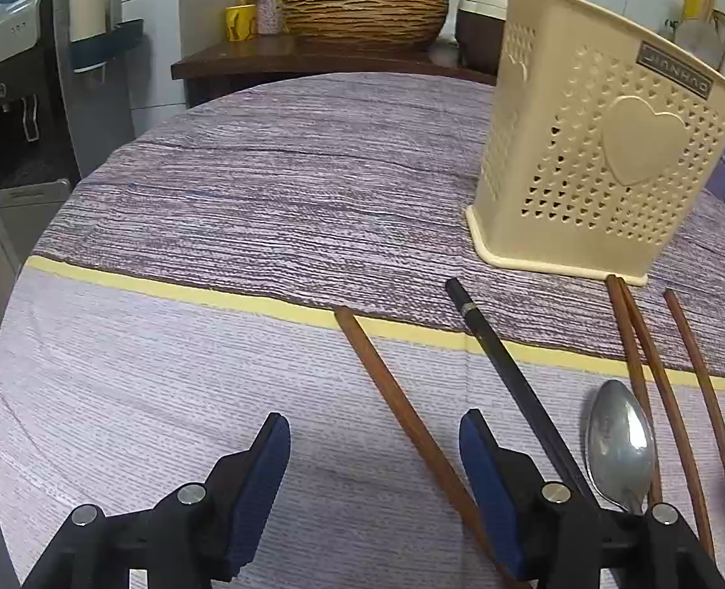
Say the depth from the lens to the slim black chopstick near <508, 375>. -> 15.8 cm
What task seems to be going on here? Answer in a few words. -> Sorting utensils on a table
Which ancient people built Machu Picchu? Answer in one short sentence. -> Machu Picchu was built by the Inca.
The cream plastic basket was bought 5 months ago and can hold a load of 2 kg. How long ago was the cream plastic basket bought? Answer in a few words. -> 5 months ago
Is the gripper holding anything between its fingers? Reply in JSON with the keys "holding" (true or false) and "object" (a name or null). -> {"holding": false, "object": null}
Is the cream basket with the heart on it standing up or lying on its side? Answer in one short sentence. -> The basket is standing up on the table.
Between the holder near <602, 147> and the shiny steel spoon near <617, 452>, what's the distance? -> 14.2 cm
